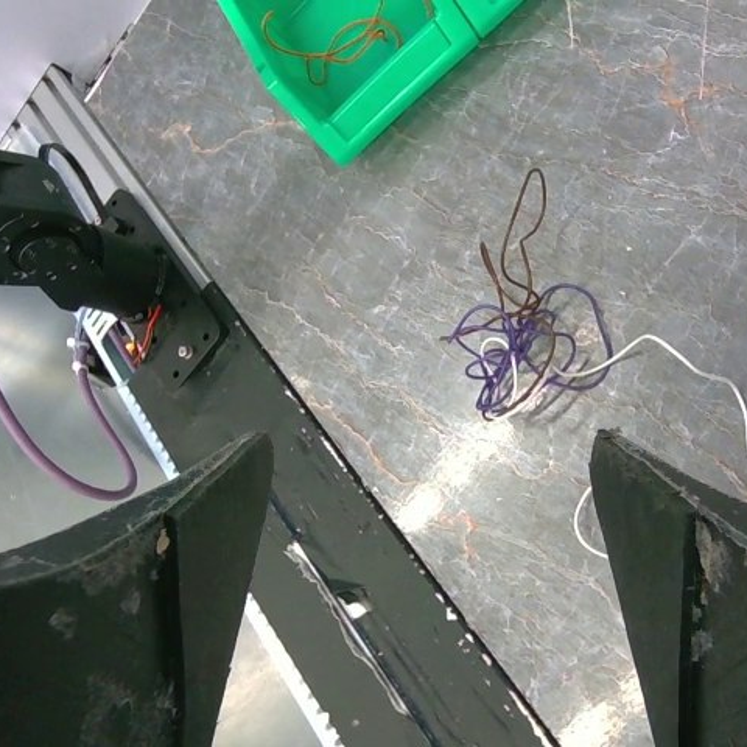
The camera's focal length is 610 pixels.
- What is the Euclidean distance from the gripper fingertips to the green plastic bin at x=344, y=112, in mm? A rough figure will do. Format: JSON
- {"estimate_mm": 311}
